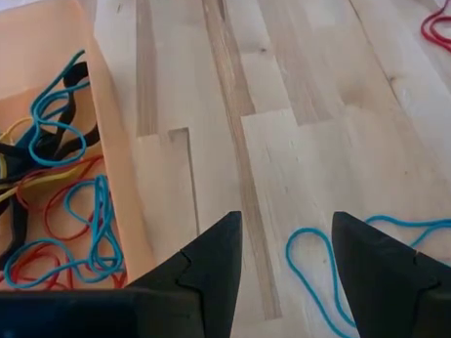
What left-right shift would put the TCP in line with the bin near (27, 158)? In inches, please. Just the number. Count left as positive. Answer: 7.0
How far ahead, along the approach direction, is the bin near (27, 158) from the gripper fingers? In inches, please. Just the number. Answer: 4.6
